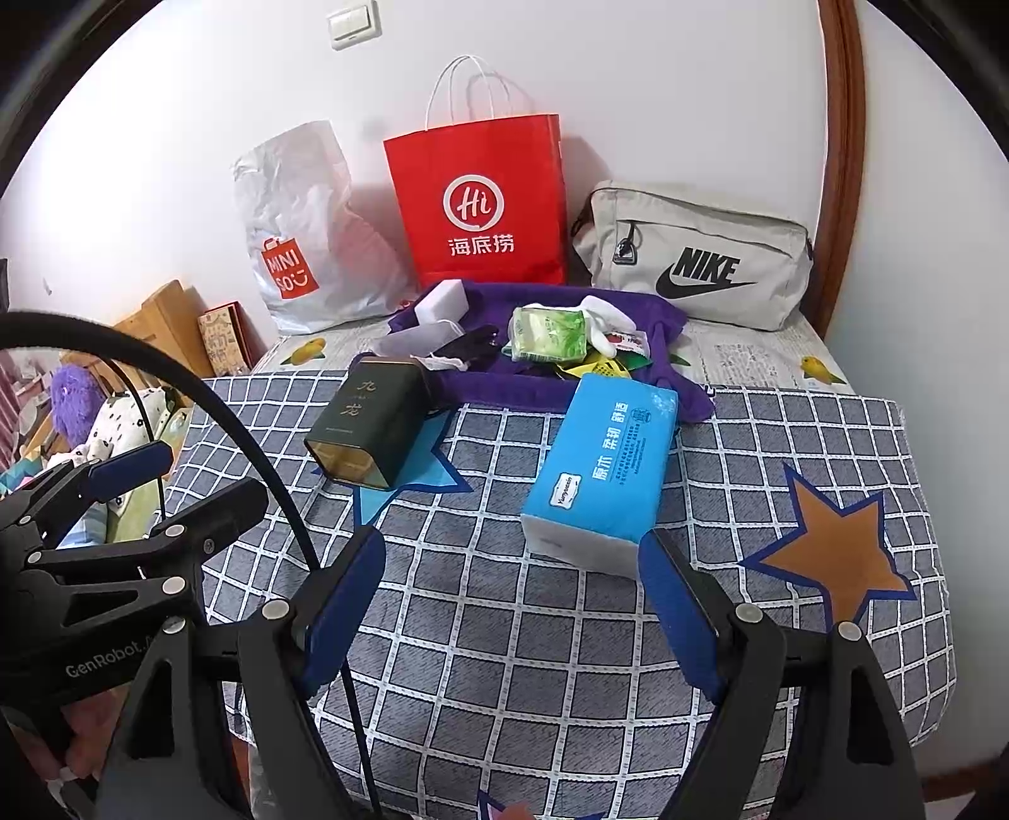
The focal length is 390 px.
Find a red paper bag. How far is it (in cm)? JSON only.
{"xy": [480, 196], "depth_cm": 45.8}
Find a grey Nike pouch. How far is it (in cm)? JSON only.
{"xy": [700, 253], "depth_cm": 43.4}
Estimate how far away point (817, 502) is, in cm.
27.5
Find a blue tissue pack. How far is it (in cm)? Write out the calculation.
Position in the image: (603, 464)
Endpoints: (547, 454), (662, 490)
Span in the image = √((662 − 547)² + (490 − 454)²) = 121 px
Physical span ≈ 8.6 cm
Depth = focal length × physical span / span in the image = 390 × 8.6 / 121 = 27.7 cm
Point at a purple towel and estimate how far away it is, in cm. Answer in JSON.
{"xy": [505, 385], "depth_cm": 38.2}
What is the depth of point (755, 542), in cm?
26.1
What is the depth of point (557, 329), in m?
0.384
